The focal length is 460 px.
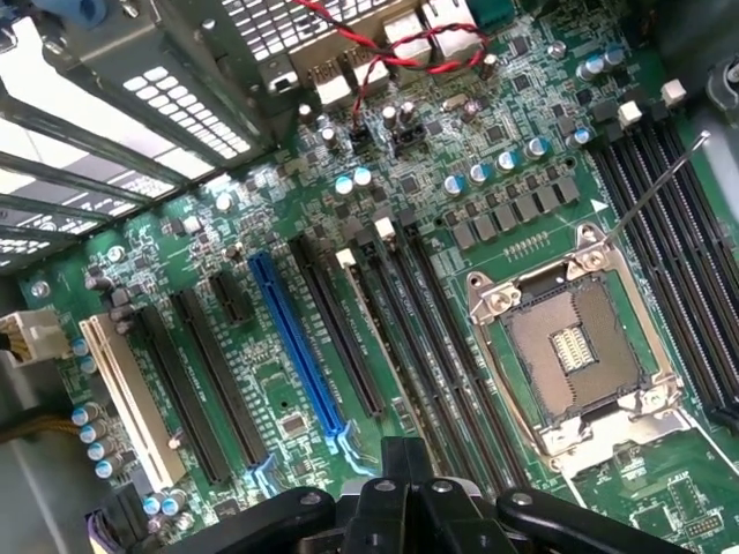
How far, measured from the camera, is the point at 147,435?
0.674ft

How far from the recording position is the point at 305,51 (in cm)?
18.2

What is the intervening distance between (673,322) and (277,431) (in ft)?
0.628

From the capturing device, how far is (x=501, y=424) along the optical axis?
211mm

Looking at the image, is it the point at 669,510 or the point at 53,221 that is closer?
the point at 53,221

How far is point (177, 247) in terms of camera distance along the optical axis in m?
0.219

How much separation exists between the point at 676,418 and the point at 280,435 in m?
0.181

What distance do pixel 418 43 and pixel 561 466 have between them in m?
0.193

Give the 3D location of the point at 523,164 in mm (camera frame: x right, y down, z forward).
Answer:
(72, -55, 211)

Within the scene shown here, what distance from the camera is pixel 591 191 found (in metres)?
0.210

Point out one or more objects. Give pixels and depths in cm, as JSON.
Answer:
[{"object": "socket", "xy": [566, 345], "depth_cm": 21.2}]

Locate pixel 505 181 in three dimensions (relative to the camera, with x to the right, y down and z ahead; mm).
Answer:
(64, -47, 212)

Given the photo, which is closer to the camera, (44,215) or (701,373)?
(44,215)

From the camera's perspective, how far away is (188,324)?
0.210 m

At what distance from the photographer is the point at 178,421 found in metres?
0.221

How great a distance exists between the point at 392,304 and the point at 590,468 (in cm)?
12.3

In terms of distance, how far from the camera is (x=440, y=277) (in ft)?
0.703
